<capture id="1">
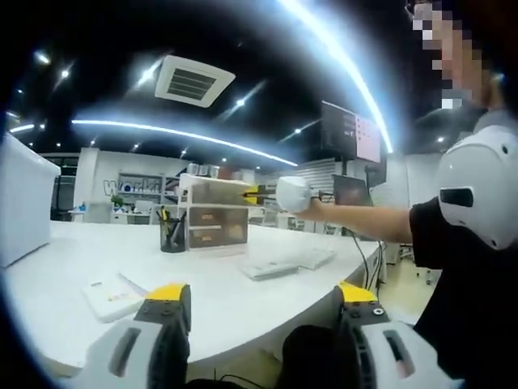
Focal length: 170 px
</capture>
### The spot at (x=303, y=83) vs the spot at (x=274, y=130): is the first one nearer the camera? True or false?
true

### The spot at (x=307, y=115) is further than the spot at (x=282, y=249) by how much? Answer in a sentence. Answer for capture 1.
The distance from the camera to the spot at (x=307, y=115) minus the distance to the spot at (x=282, y=249) comes out to 246 centimeters.

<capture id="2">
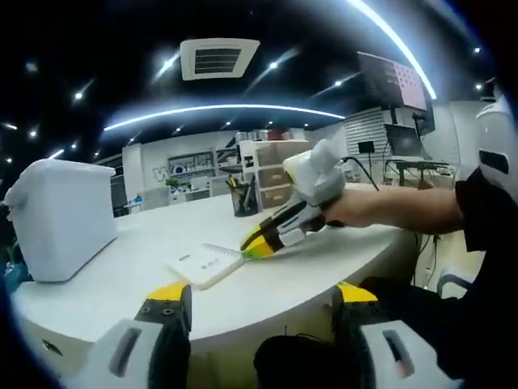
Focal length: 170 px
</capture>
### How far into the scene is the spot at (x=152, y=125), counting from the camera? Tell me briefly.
The depth of the spot at (x=152, y=125) is 362 centimeters.

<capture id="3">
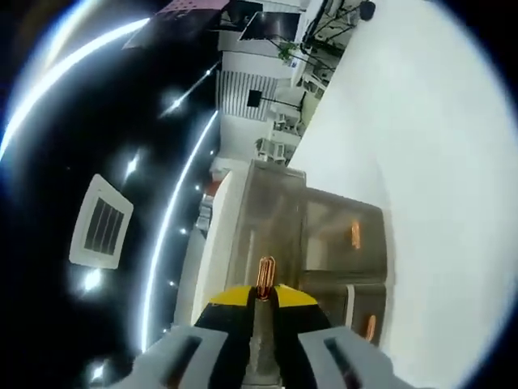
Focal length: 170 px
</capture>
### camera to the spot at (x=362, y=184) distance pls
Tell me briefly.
The spot at (x=362, y=184) sits 28 centimeters from the camera.

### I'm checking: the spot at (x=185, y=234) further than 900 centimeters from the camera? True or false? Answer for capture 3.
false

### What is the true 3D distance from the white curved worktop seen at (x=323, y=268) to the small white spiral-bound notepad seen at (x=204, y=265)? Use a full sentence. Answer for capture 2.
Going straight from the white curved worktop seen at (x=323, y=268) to the small white spiral-bound notepad seen at (x=204, y=265) covers 17 centimeters.

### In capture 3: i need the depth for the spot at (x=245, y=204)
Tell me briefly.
The scene depth at the spot at (x=245, y=204) is 17 centimeters.

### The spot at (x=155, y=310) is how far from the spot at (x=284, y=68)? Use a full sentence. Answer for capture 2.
The distance of the spot at (x=284, y=68) from the spot at (x=155, y=310) is about 346 centimeters.

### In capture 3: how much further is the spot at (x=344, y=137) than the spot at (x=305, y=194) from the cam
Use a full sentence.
Depth-wise, the spot at (x=344, y=137) exceeds the spot at (x=305, y=194) by 19 centimeters.

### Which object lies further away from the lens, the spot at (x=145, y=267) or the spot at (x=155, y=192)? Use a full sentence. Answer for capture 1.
Depth comparison of the spot at (x=145, y=267) and the spot at (x=155, y=192): the farther is the spot at (x=155, y=192).

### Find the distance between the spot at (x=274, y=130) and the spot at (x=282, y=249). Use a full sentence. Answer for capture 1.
In the real scene, the spot at (x=274, y=130) and the spot at (x=282, y=249) are separated by 370 centimeters, point to point.

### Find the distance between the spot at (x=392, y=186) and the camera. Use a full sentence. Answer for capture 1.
The spot at (x=392, y=186) lies at roughly 364 centimeters from the camera.

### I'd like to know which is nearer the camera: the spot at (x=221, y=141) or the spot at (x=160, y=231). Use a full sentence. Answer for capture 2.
Between the spot at (x=221, y=141) and the spot at (x=160, y=231), the lens is nearest to the spot at (x=160, y=231).

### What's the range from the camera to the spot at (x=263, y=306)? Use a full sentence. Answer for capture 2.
Measured from the camera, the spot at (x=263, y=306) is 15 centimeters away.

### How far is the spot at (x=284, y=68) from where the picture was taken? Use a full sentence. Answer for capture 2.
The spot at (x=284, y=68) lies at roughly 235 centimeters from the camera.

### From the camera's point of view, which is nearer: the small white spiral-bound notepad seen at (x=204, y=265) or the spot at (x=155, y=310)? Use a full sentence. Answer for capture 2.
Looking at the small white spiral-bound notepad seen at (x=204, y=265) and the spot at (x=155, y=310), the camera sits closer to the spot at (x=155, y=310).

